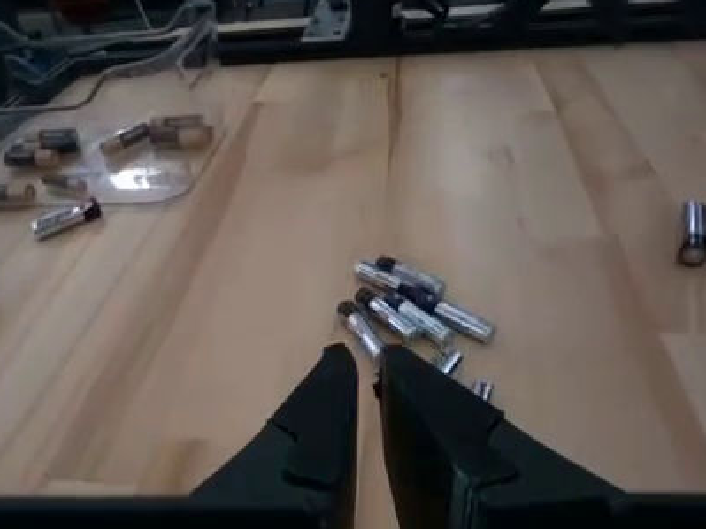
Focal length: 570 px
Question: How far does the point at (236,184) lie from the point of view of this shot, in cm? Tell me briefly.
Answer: I'd say 43.7 cm.

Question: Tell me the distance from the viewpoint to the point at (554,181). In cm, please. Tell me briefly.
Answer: 41.3 cm from the camera.

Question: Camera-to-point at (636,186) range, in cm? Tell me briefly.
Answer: I'd estimate 40.0 cm.

